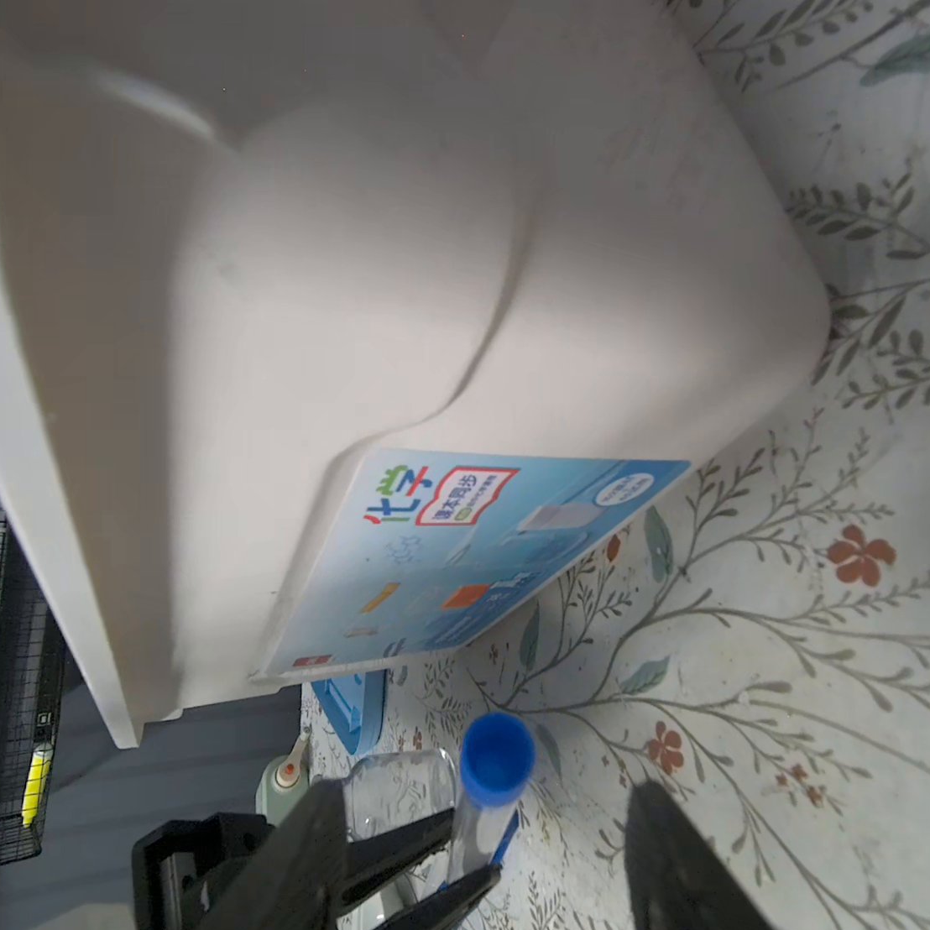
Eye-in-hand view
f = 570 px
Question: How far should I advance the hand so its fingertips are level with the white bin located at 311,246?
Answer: 1.9 cm

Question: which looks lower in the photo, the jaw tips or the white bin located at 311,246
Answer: The jaw tips

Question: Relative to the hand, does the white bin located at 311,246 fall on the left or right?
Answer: Left

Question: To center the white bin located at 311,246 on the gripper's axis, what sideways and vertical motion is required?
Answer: Left by 2.2 cm; up by 8.1 cm

